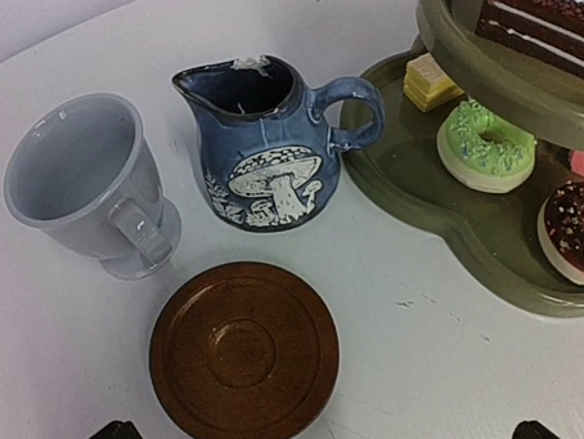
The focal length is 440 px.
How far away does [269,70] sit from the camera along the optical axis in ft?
0.797

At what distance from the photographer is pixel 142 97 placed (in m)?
0.362

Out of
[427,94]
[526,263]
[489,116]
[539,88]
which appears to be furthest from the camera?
[427,94]

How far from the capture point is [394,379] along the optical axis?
0.226m

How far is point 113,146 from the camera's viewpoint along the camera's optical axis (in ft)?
0.783

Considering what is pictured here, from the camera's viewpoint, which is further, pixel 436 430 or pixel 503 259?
pixel 503 259

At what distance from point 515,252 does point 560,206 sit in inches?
1.60

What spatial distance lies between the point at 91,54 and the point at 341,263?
348 millimetres

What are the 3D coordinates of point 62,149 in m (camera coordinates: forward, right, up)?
(0.235, -0.137, 0.041)

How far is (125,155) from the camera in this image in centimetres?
23.6

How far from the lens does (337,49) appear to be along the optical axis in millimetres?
362

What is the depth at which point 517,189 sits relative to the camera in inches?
10.45

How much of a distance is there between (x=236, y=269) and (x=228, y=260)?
16 millimetres

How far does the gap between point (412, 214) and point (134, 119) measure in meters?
0.173

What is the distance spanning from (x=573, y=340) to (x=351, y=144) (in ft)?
0.607

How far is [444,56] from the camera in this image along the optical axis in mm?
157

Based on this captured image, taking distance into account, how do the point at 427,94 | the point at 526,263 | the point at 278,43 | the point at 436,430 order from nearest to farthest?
1. the point at 436,430
2. the point at 526,263
3. the point at 427,94
4. the point at 278,43

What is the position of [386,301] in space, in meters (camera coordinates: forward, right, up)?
(0.249, 0.055, -0.048)

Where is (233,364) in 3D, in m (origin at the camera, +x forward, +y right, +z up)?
(0.234, -0.033, -0.081)

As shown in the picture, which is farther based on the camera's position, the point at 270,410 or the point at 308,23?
the point at 308,23

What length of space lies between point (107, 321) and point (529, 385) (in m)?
0.262

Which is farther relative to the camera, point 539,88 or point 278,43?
point 278,43

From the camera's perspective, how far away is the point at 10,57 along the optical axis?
45.4 centimetres
